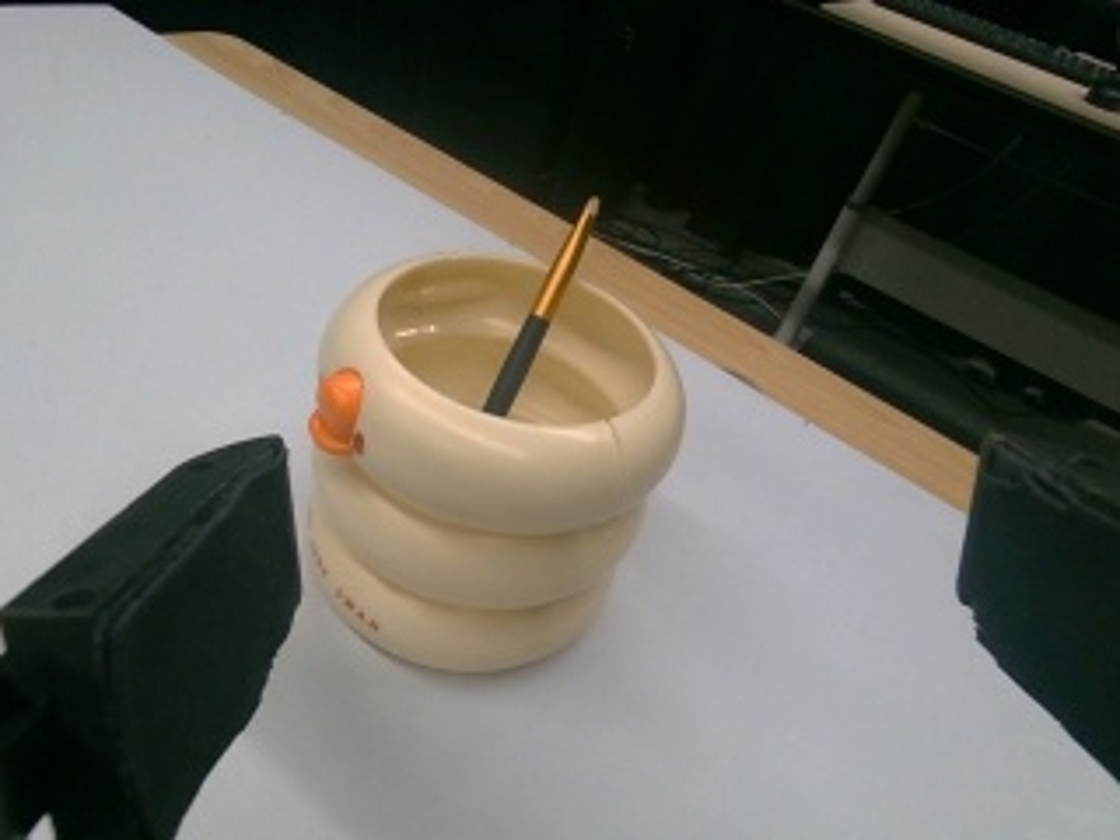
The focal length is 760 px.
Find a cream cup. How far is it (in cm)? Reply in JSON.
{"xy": [495, 467], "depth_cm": 17.9}
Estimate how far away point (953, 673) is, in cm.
29.5
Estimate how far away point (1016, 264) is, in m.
1.65
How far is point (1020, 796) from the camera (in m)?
0.26
